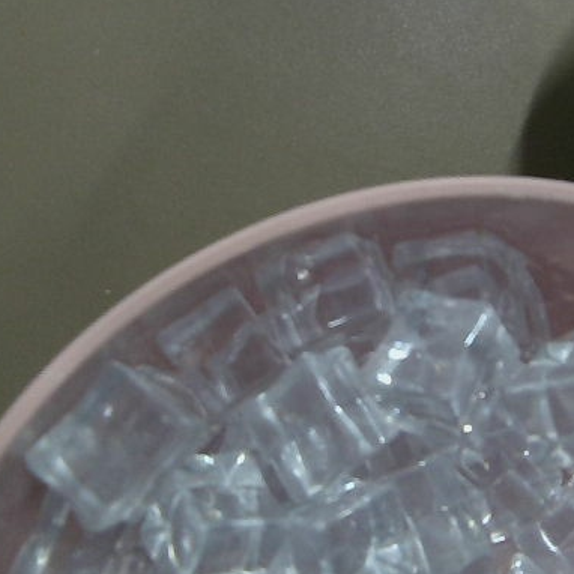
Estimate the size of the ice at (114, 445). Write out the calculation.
Real size ≈ 2.6 cm
Edges: (66, 496), (167, 391)
Size in pixels = √((167 − 66)² + (496 − 391)²) = 146 px
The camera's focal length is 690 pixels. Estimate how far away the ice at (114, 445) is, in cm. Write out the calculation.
Depth = focal length × real size ÷ size in pixels = 690 × 2.6 ÷ 146 = 12.3 cm
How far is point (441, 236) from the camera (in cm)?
14.0
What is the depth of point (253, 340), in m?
0.141
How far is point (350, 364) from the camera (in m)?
0.137
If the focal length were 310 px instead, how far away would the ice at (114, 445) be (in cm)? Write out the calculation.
Depth = focal length × real size ÷ size in pixels = 310 × 2.6 ÷ 146 = 5.5 cm
